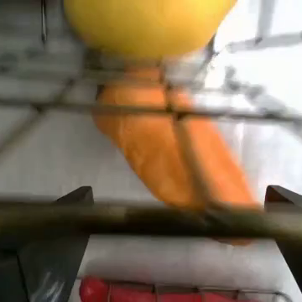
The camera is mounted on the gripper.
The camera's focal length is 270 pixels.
(1) To aim at the carrot @ (x=171, y=151), must I shift up or down in what my camera sees?
Solution: Up.
(2) Determine the left-right offset of the carrot @ (x=171, y=151) from the fingertips. Report lengths in centimetres.
Solution: Left 0.2 cm.
